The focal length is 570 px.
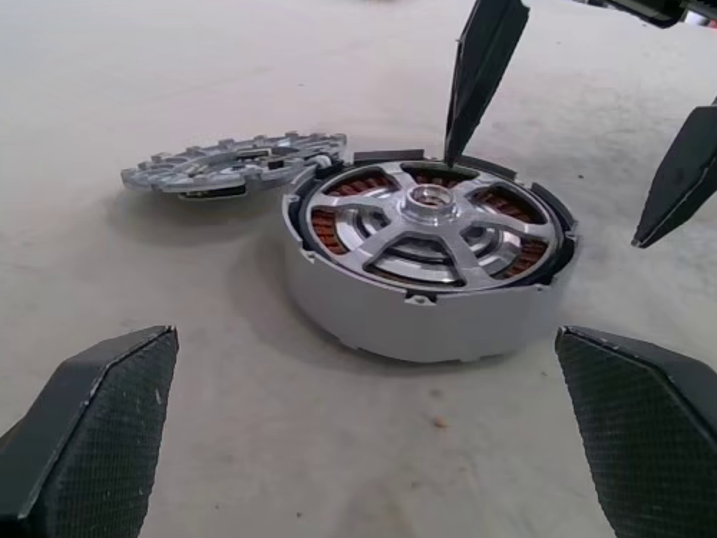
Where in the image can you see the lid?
(230, 168)

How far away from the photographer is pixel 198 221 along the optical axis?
226 mm

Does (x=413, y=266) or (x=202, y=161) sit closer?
(x=413, y=266)

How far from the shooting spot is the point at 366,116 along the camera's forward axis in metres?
0.32

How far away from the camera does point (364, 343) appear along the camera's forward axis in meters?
0.16

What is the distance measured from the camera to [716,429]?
6.6 cm

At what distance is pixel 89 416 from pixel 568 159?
10.63 inches

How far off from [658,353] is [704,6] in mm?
153

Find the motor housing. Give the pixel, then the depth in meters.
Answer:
(420,330), 0.155 meters

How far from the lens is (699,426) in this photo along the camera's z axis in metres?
0.07

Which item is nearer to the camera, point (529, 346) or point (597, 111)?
point (529, 346)

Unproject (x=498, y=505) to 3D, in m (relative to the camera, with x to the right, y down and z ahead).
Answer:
(0.033, 0.056, 0.133)

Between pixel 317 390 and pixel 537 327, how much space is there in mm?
67

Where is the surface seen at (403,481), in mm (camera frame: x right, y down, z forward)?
(11, 52, 137)

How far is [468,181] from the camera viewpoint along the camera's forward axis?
0.705ft

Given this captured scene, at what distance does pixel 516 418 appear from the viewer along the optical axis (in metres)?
0.16

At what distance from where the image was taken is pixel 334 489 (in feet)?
0.44

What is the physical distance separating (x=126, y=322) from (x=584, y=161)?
0.23 m

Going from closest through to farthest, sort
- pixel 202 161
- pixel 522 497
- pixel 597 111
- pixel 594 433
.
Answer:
1. pixel 594 433
2. pixel 522 497
3. pixel 202 161
4. pixel 597 111
